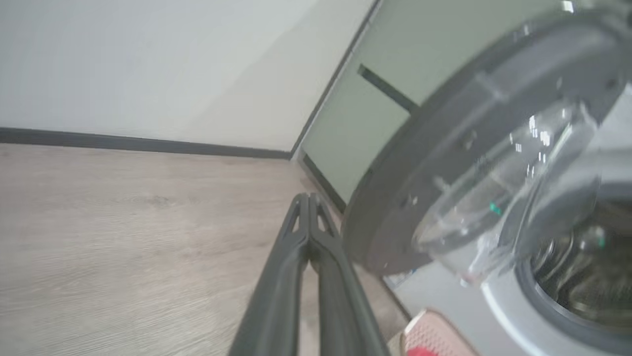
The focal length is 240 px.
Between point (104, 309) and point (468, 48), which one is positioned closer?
point (104, 309)

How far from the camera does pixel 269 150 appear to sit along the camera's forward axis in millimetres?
1058

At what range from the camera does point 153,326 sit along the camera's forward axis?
436 mm

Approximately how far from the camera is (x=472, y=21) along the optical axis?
0.622 meters

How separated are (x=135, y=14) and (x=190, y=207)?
484 millimetres

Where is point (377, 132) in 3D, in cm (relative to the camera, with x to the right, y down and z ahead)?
(21.3, -19.2, 82.8)

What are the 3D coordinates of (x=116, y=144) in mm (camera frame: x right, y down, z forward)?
(-578, -127, 677)

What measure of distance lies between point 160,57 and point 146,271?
53.5cm

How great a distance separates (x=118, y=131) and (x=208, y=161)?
0.268 metres

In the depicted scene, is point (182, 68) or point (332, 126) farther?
point (332, 126)

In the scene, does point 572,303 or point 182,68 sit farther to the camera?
point 182,68

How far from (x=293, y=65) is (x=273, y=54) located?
0.296 feet

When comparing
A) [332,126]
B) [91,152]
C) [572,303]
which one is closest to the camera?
[572,303]

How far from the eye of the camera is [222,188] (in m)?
0.794

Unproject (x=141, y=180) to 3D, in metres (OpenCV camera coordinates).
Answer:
(-0.482, -0.022, 0.654)

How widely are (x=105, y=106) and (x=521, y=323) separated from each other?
118.6cm

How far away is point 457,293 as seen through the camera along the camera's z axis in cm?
63.4

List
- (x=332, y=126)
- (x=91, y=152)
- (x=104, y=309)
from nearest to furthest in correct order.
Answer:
(x=104, y=309) → (x=91, y=152) → (x=332, y=126)

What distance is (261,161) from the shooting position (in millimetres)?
1017

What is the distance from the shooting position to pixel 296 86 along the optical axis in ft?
2.975

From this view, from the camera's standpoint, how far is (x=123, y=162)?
666mm

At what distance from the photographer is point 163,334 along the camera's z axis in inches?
17.07

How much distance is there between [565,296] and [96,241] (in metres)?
1.029
